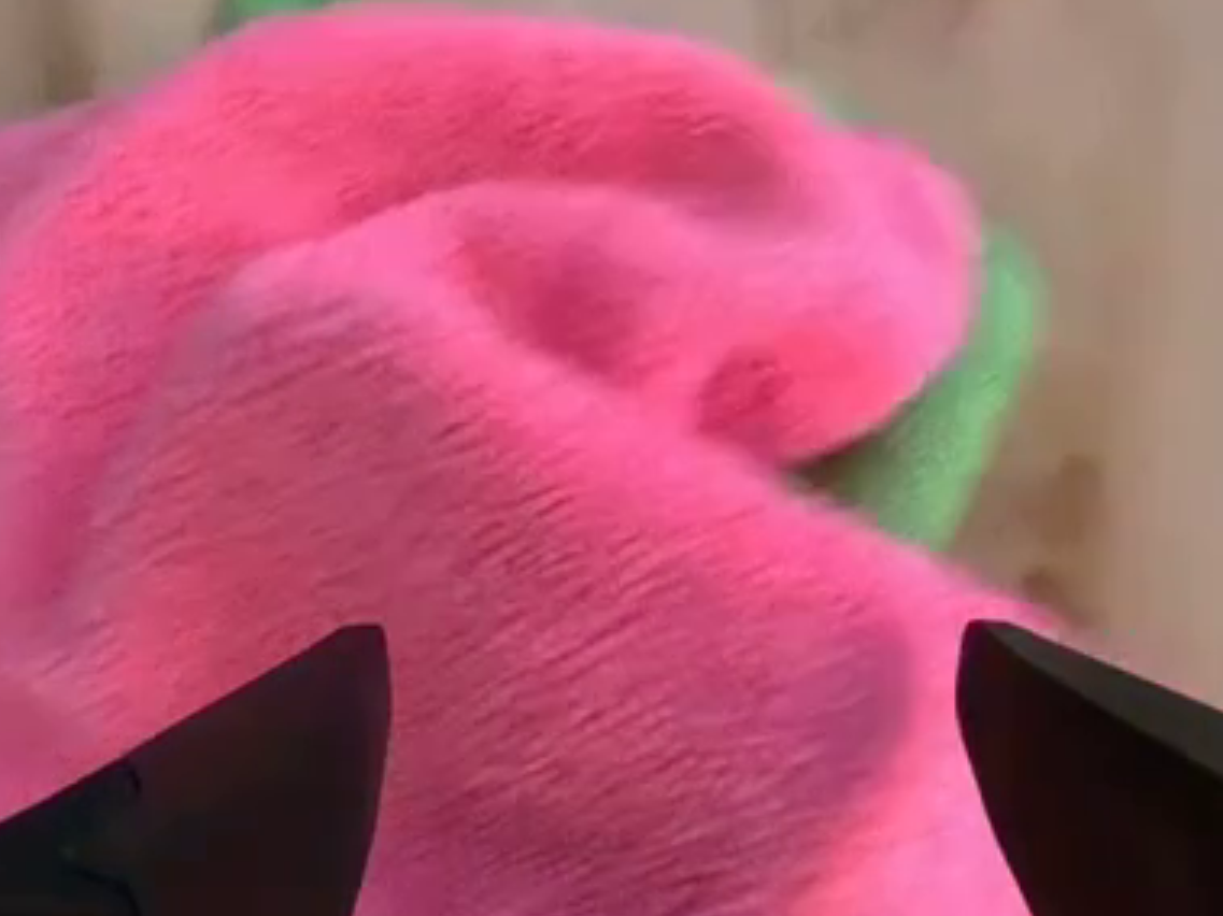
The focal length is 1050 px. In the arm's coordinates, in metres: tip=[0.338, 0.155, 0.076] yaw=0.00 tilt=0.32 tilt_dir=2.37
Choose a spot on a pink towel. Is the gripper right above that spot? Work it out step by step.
Pink towel: at (501, 488)
Spot straight below the gripper: (702, 640)
Offset right in the image ≈ -0.024 m
Offset up in the image ≈ 0.016 m
Image right, in the arm's axes = (cos(yaw), sin(yaw)) = (cos(0.00), sin(0.00)) = (1.000, 0.000)
Image up, in the arm's axes = (-sin(yaw), cos(yaw)) = (0.000, 1.000)
Move = offset right × image right + offset up × image up = -0.024 × (1.000, 0.000) + 0.016 × (0.000, 1.000) = (-0.024, 0.016) m
New position = tip + move = (0.338, 0.155) + (-0.024, 0.016) = (0.314, 0.171) m
Length of the move = √((-0.024)² + 0.016²) = 0.029 m
Lined up (within 0.02 m)? 0.029 ≥ 0.02, so no
